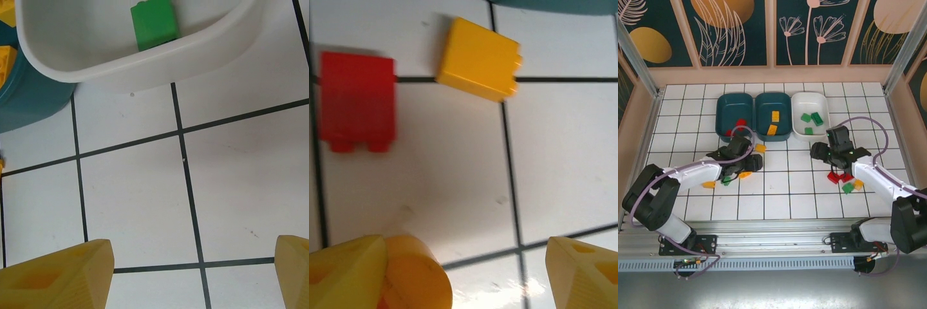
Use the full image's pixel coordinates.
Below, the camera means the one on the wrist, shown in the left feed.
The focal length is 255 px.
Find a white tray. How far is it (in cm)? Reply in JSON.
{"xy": [200, 45], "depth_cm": 13.1}
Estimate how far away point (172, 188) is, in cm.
19.6
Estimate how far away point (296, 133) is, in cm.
17.0
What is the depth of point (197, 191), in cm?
18.9
